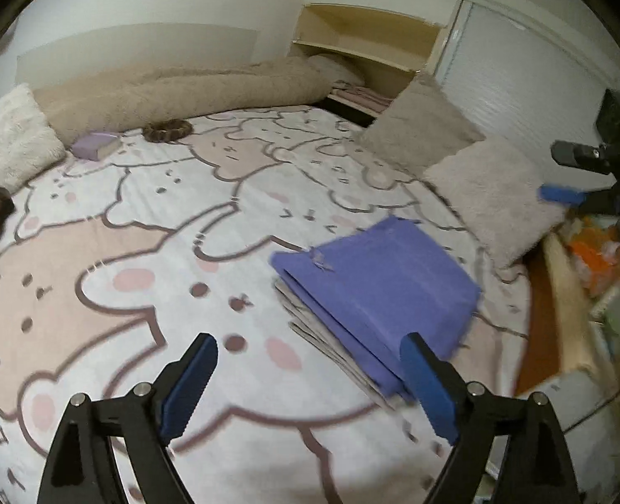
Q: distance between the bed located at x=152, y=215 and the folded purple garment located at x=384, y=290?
about 38.3 centimeters

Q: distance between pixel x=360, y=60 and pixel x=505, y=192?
about 118.4 centimeters

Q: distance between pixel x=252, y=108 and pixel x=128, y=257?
about 86.5 centimeters

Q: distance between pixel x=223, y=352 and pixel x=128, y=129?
about 77.1 centimeters

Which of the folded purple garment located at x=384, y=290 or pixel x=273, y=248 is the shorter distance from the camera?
the folded purple garment located at x=384, y=290

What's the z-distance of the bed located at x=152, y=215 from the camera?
about 37.1 centimeters

